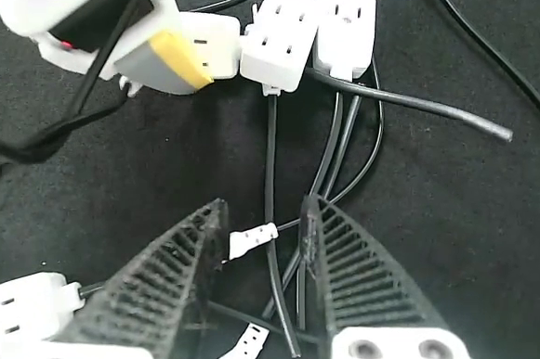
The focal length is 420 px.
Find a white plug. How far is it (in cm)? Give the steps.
Pixel: (342, 52)
Opposite edges: (319, 27), (374, 31)
Span in the image = √((374 − 319)² + (31 − 27)²) = 55 px
Physical span ≈ 2.8 cm
Distance = focal length × physical span ÷ span in the image = 420 × 2.8 ÷ 55 = 21.4 cm
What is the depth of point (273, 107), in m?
0.220
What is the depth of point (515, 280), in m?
0.204
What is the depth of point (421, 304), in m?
0.089
